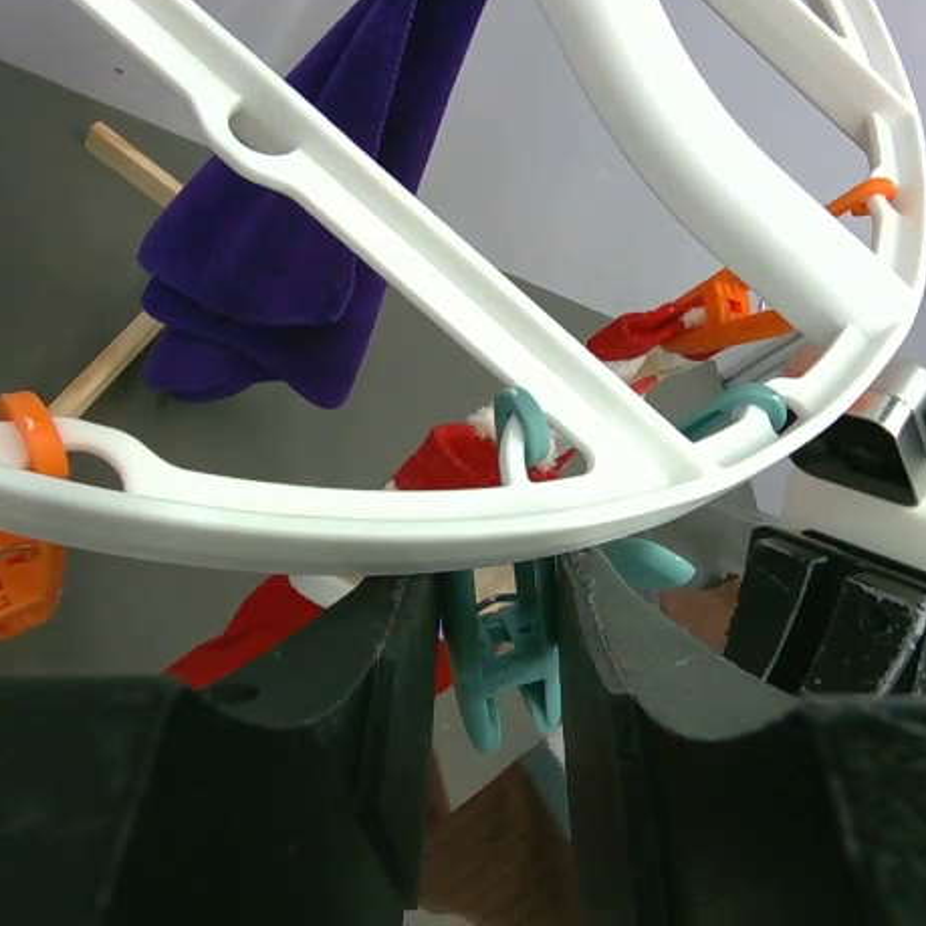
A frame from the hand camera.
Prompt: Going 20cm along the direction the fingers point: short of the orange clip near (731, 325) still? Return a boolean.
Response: False

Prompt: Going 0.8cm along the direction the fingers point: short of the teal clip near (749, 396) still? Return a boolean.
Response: True

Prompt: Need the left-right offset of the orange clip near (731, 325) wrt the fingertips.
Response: 63mm to the right.

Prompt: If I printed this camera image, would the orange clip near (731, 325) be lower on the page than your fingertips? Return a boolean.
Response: False.

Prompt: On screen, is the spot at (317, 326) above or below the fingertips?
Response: Above.

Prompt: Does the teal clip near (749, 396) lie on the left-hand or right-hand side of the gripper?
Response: Right.

